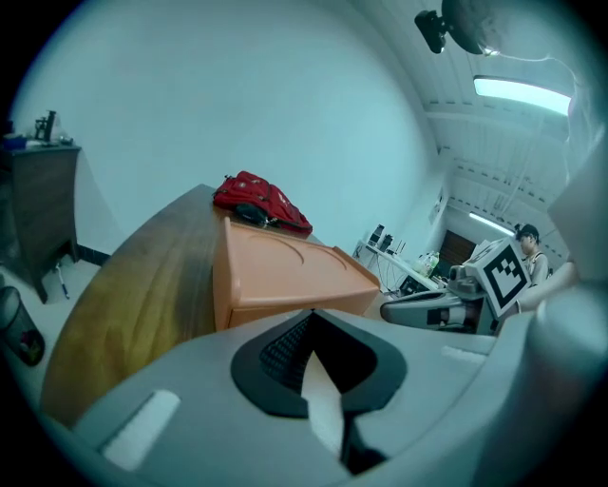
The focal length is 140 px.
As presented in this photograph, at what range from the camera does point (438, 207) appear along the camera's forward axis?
2086 millimetres

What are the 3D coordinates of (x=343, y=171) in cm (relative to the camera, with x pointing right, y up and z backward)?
(29.9, 57.7, -106.9)

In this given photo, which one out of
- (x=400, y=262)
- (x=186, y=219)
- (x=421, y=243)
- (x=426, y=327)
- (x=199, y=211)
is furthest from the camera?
(x=421, y=243)

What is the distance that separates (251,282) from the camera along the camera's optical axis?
113 millimetres

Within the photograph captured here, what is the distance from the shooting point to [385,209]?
1.588 metres

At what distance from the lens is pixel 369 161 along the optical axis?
3.733 ft

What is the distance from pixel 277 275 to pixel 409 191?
7.507 feet

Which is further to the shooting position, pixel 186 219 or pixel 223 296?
pixel 186 219

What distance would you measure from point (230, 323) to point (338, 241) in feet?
4.531

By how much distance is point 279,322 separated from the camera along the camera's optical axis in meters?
0.082

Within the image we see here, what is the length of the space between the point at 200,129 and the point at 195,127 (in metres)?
0.033

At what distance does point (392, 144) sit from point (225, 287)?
5.844 feet

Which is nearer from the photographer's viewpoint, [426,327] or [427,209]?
[426,327]

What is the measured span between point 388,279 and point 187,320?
261.3cm

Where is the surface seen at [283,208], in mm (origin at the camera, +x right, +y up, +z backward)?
(-101, 152, -620)

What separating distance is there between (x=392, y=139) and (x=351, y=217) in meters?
0.943

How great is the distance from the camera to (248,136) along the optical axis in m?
0.662

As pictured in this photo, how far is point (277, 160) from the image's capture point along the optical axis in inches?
31.81

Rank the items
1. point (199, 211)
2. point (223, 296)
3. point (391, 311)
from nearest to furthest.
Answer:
point (223, 296) < point (391, 311) < point (199, 211)

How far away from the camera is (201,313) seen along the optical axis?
0.128 metres

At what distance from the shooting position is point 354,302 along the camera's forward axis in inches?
7.69

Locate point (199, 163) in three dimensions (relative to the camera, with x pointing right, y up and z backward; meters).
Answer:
(-0.572, 0.430, -0.607)

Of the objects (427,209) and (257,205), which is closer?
(257,205)
